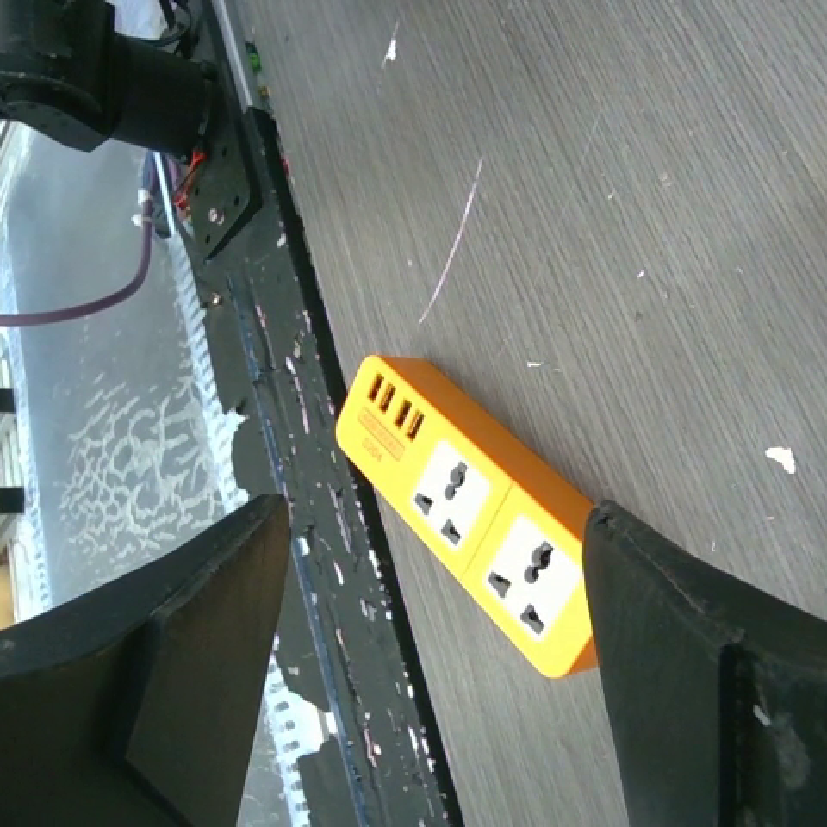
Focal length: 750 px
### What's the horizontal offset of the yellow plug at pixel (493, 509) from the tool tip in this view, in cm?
2.1 cm to the right

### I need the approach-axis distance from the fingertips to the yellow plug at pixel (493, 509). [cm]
7.1 cm

